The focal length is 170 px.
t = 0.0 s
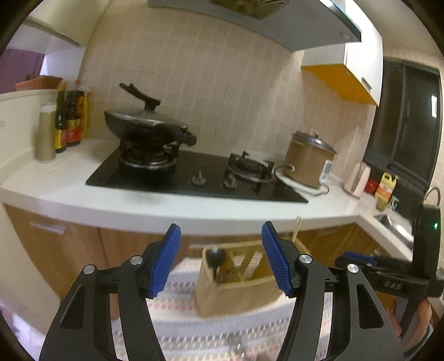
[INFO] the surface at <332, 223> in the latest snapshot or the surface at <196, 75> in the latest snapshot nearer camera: The surface at <332, 223> in the latest snapshot
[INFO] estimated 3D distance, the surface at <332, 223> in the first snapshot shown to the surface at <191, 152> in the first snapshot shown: 683 mm
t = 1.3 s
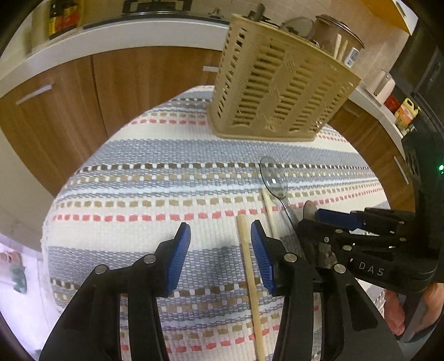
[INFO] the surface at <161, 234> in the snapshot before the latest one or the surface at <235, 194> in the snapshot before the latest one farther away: The surface at <235, 194> in the snapshot before the latest one
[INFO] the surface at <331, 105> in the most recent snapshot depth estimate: 187 mm
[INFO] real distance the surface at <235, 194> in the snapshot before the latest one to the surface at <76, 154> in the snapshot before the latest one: 599 mm
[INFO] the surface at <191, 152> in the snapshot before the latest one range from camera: 773 mm
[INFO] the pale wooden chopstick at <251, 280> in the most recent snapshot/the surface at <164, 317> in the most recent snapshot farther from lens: The pale wooden chopstick at <251, 280> in the most recent snapshot
